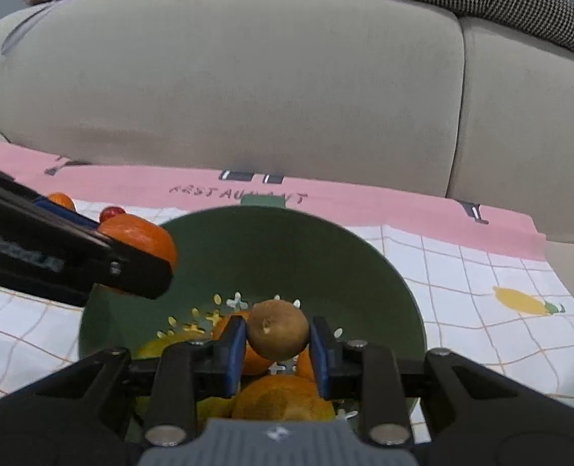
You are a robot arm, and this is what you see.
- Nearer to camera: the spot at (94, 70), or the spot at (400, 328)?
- The spot at (400, 328)
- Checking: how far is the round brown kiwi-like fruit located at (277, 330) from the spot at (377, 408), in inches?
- About 2.7 inches
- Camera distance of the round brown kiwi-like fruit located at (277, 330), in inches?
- About 5.1 inches
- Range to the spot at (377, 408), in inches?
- About 2.6 inches
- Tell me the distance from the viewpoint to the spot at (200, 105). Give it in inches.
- About 19.5 inches
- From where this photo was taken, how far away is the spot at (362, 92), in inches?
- About 18.5 inches
